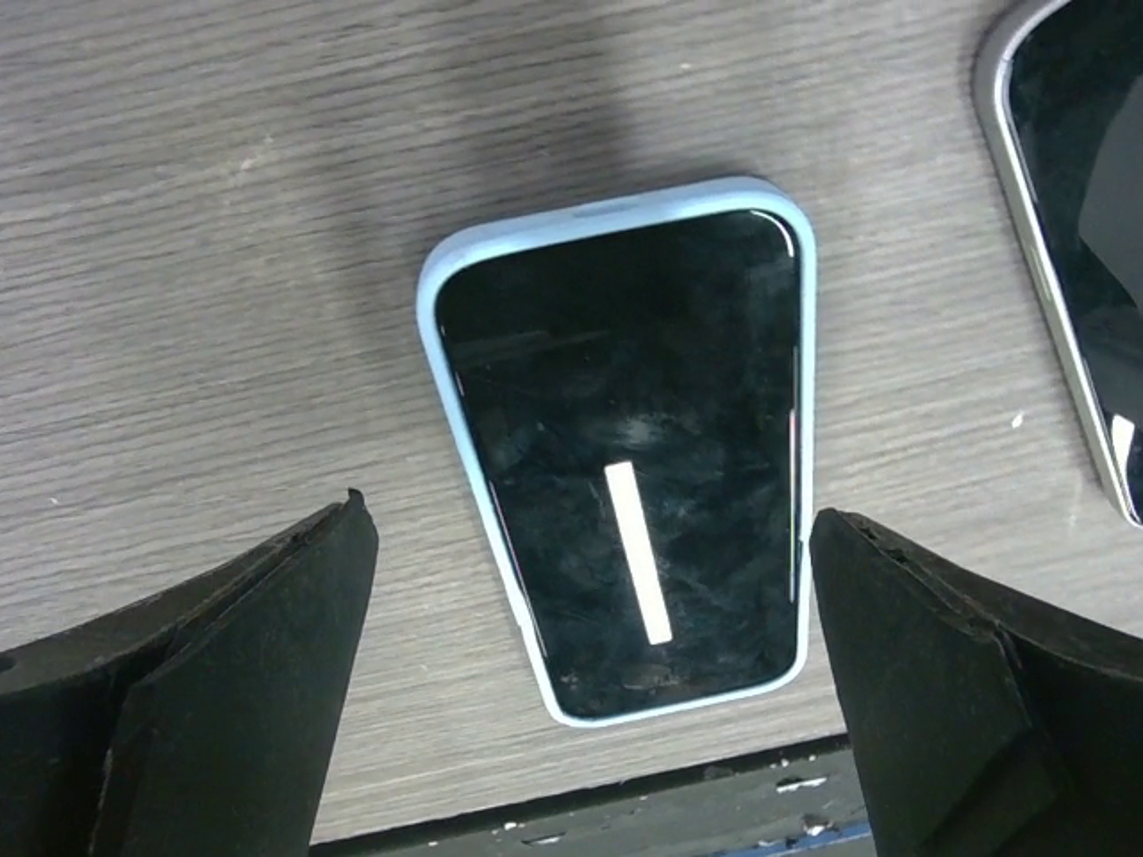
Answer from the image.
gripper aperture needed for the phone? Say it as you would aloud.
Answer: Seventy-six millimetres.
